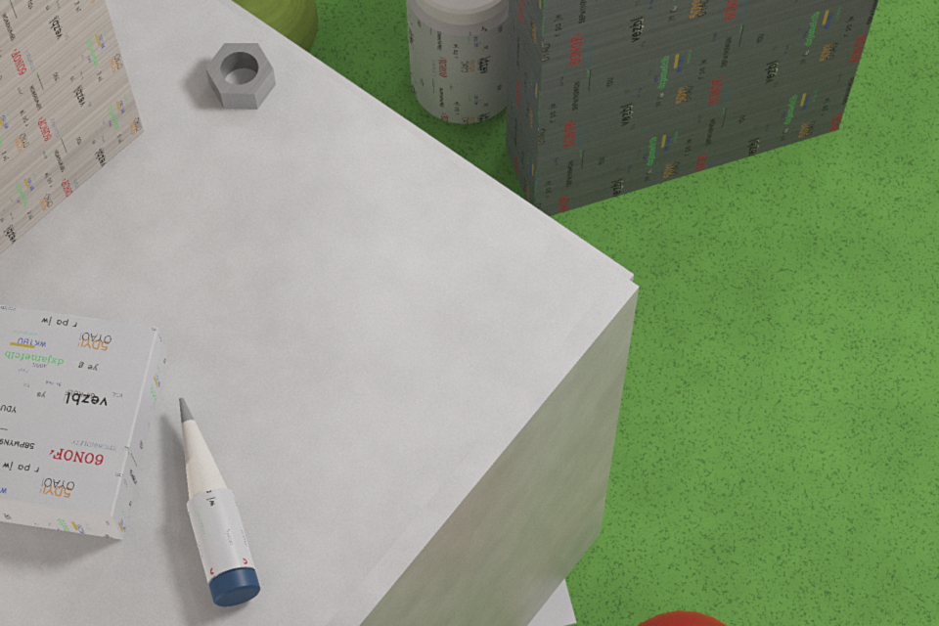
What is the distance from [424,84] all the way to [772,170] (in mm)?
217

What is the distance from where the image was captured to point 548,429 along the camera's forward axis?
887 mm

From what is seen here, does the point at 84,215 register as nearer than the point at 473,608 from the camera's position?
Yes

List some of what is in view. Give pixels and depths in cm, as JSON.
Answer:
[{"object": "marker", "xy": [216, 522], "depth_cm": 80.8}]

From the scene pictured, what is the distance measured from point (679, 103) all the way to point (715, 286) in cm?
12.0

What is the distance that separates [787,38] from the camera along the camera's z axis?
114.5 centimetres

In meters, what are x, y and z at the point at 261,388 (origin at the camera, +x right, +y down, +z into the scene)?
(-0.086, 0.031, 0.852)

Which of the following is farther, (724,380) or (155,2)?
(724,380)

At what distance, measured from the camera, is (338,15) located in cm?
130.7

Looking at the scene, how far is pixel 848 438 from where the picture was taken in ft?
3.886

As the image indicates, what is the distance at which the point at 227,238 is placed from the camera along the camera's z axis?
88.2 cm

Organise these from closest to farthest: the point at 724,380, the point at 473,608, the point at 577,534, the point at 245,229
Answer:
the point at 245,229 → the point at 473,608 → the point at 577,534 → the point at 724,380

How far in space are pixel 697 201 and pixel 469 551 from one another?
1.362 feet

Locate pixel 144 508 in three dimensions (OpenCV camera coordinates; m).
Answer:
(-0.131, 0.078, 0.831)

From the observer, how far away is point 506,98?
126.3 centimetres

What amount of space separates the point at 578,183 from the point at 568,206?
0.089ft

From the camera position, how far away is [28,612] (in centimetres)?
81.3

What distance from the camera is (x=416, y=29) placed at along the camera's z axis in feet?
3.927
